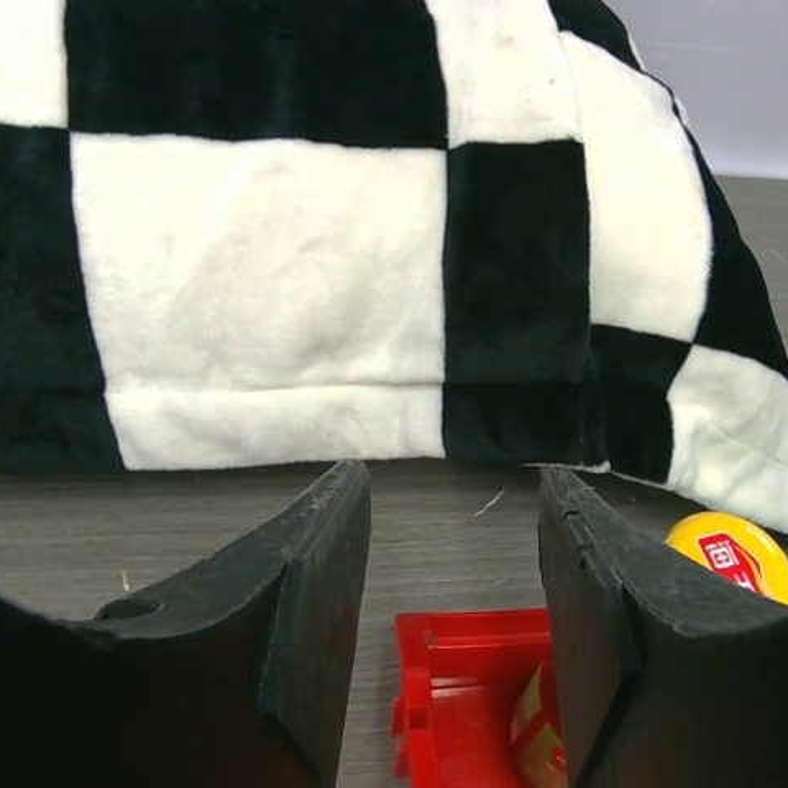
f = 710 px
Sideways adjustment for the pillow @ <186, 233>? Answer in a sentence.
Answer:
The side-to-side move that centers the gripper on the pillow @ <186, 233> is 106 mm to the left.
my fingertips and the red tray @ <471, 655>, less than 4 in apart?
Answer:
no
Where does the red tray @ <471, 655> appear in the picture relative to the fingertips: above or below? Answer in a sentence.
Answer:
In the picture, the red tray @ <471, 655> is below the fingertips.
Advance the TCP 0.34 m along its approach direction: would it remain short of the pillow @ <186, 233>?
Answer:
no
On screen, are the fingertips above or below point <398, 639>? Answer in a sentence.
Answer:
In the image, the fingertips are above point <398, 639>.
